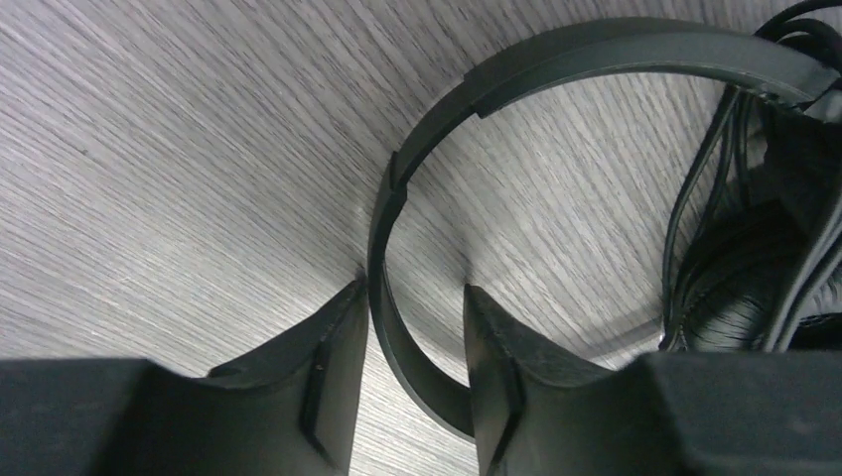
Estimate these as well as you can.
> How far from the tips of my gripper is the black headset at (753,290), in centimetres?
I estimate 10.1 centimetres.
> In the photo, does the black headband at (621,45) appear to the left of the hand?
No
